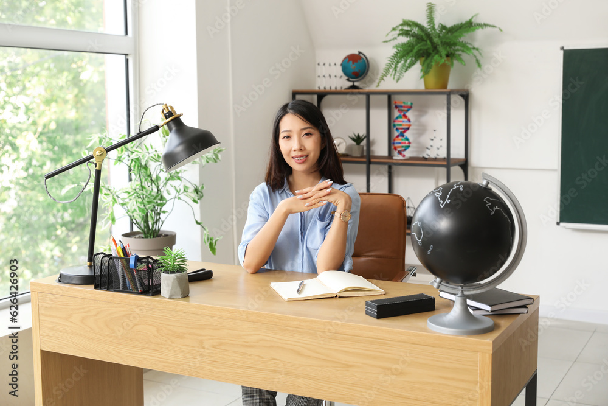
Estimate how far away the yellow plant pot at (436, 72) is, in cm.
410.9
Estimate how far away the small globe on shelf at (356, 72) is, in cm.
444.9
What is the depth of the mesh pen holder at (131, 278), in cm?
188.3
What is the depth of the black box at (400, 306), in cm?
160.4
